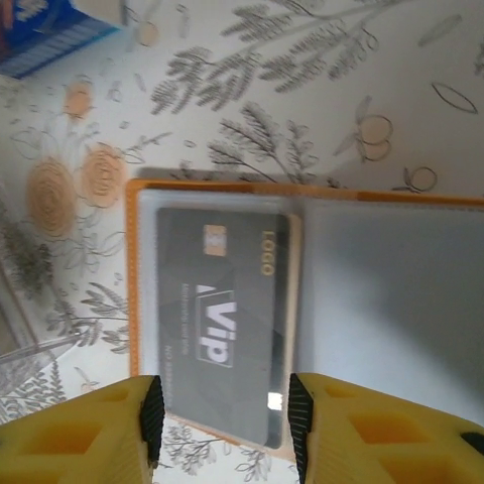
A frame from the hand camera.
(1) Check the distance from my fingertips to the dark credit card seen at (222,259). Answer in centimetres. Round it. Tell me briefly.
Solution: 6cm from the fingertips.
